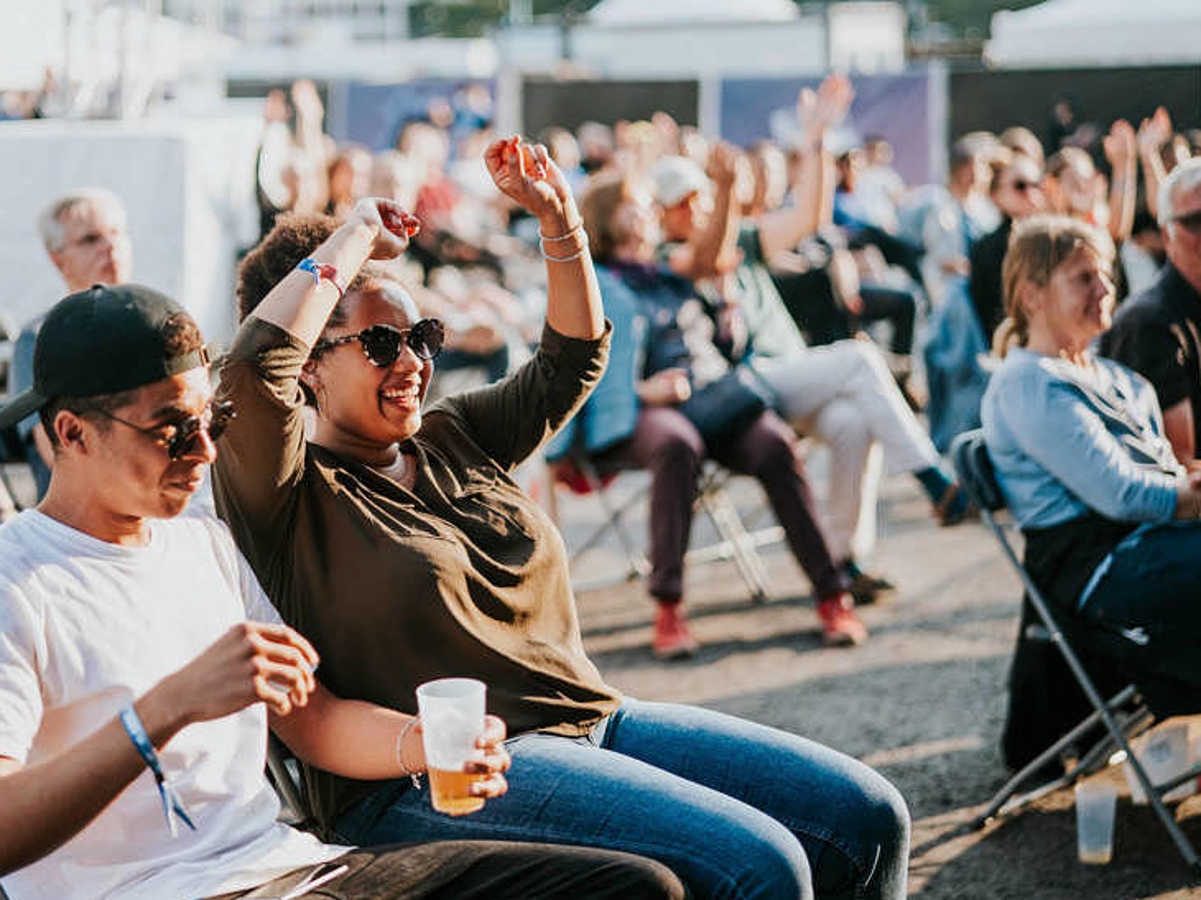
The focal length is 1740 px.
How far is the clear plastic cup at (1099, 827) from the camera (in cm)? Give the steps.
Opposite edges: (1096, 779), (1096, 864)
Actual size ≈ 20.9 cm
Apparent size = 864 - 779 = 85 px
Depth = focal length * actual size / apparent size = 1740 * 20.9 / 85 = 427.8 cm
